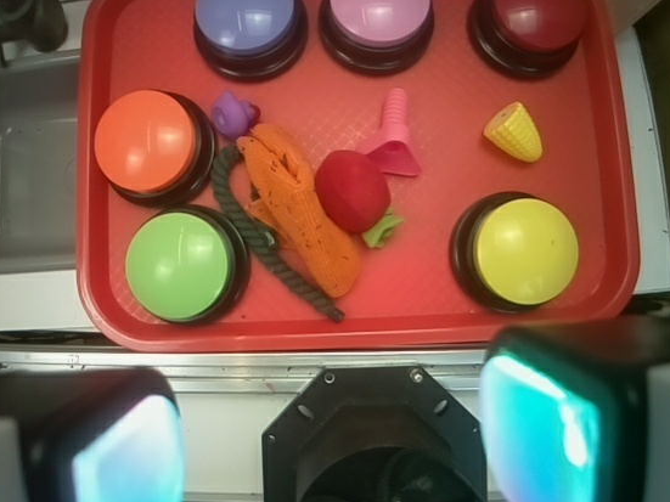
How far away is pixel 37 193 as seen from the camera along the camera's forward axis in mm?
322

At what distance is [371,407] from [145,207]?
8.94 inches

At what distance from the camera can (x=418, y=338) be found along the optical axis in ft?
0.955

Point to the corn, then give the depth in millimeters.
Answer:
[514, 133], 274 millimeters

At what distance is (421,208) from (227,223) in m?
0.144

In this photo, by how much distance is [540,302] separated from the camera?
265 mm

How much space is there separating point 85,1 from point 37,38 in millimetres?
51

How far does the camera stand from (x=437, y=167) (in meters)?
0.300

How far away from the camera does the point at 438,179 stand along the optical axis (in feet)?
0.983

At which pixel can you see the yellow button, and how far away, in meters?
(525, 249), 0.260 meters

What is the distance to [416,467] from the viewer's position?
0.651 feet

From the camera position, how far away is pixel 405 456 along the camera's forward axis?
20.0cm

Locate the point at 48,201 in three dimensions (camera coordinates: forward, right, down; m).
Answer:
(0.321, -0.239, -0.041)

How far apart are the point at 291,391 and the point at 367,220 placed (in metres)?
0.143

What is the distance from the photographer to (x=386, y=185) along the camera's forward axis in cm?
27.4

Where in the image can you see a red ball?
(352, 190)

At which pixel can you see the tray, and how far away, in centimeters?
(440, 96), 30.2 centimeters

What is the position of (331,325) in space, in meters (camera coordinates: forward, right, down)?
(0.299, -0.003, 0.055)
